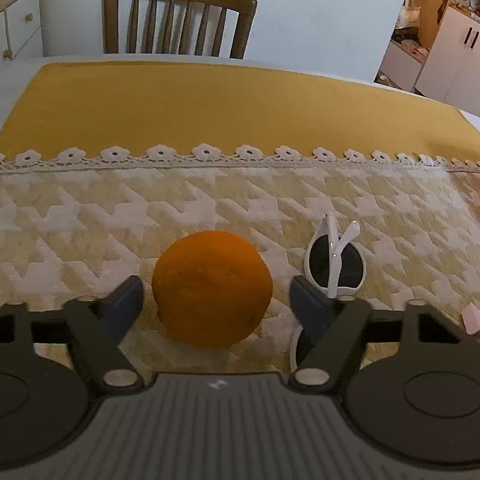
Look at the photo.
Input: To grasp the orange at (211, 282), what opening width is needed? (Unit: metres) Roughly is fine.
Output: 0.05
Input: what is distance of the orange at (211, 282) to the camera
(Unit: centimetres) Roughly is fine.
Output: 12
